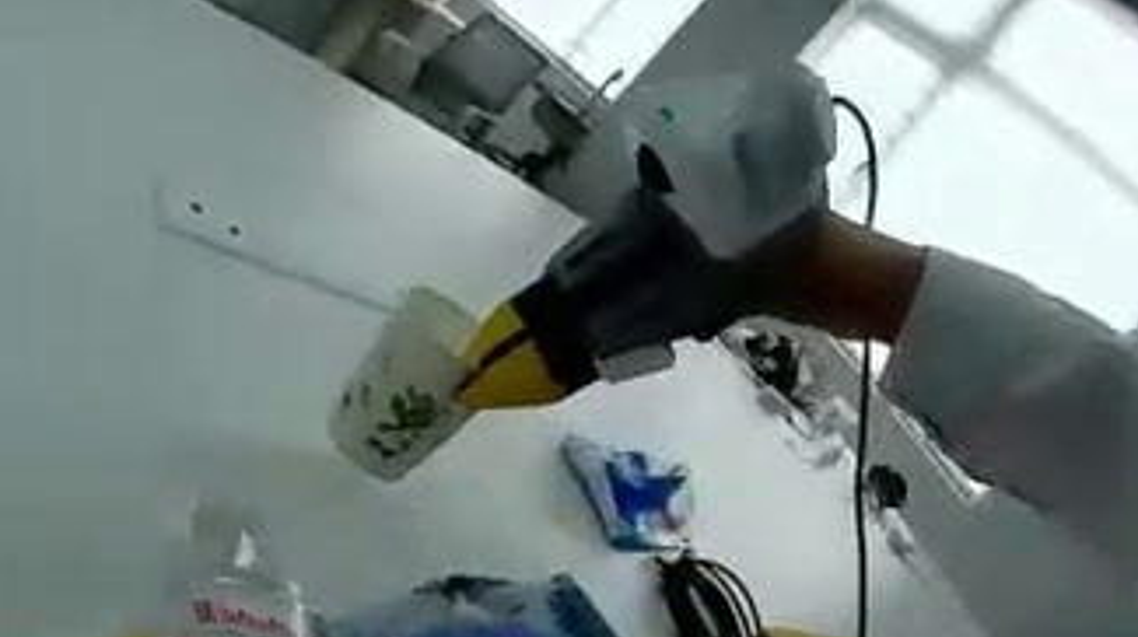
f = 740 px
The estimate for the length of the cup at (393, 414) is 9.2 cm.
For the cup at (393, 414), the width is 5.7 cm.
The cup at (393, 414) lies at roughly 34.8 cm from the camera.
